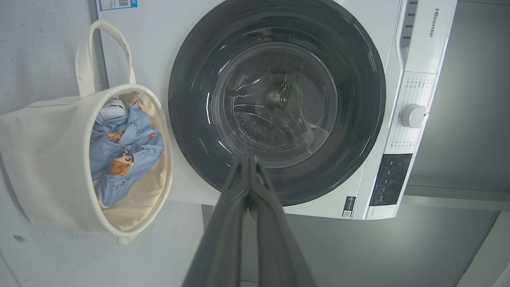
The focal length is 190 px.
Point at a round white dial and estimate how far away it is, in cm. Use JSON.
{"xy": [413, 116], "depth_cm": 43.8}
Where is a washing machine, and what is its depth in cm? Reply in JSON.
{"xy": [291, 82], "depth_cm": 49.4}
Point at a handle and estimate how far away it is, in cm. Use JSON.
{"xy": [84, 65], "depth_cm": 30.6}
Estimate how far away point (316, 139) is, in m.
0.50
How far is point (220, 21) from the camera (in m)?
0.42
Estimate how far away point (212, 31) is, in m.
0.42
